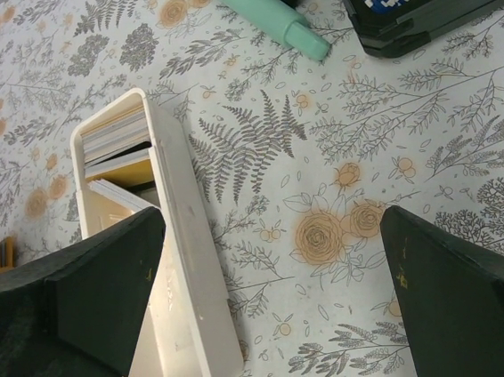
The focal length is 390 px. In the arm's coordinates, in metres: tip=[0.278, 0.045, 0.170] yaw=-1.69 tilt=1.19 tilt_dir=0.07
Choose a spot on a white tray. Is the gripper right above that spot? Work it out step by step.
White tray: pixel (177, 330)
Where the gripper would land: (368, 245)
Error right in the picture ≈ -0.173 m
Error up in the picture ≈ -0.068 m
Picture right, in the arm's axes = (cos(yaw), sin(yaw)) = (cos(-1.69), sin(-1.69)) = (-0.119, -0.993)
Picture up, in the arm's axes = (-sin(yaw), cos(yaw)) = (0.993, -0.119)
Move = error right × picture right + error up × picture up = -0.173 × (-0.119, -0.993) + (-0.068) × (0.993, -0.119) = (-0.047, 0.180) m
Target = tip + move = (0.278, 0.045) + (-0.047, 0.180) = (0.231, 0.225) m
Distance to move = √((-0.047)² + 0.180²) = 0.186 m
Lined up (within 0.02 m)? 0.186 ≥ 0.02, so no
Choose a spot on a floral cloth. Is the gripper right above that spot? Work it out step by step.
Floral cloth: pixel (482, 132)
Where the gripper would land: (368, 245)
Error right in the picture ≈ 0.088 m
Error up in the picture ≈ 0.078 m
Picture right, in the arm's axes = (cos(yaw), sin(yaw)) = (cos(-1.69), sin(-1.69)) = (-0.119, -0.993)
Picture up, in the arm's axes = (-sin(yaw), cos(yaw)) = (0.993, -0.119)
Move = error right × picture right + error up × picture up = 0.088 × (-0.119, -0.993) + 0.078 × (0.993, -0.119) = (0.067, -0.097) m
Target = tip + move = (0.278, 0.045) + (0.067, -0.097) = (0.345, -0.052) m
Distance to move = √(0.067² + (-0.097)²) = 0.118 m
Lined up (within 0.02 m)? 0.118 ≥ 0.02, so no
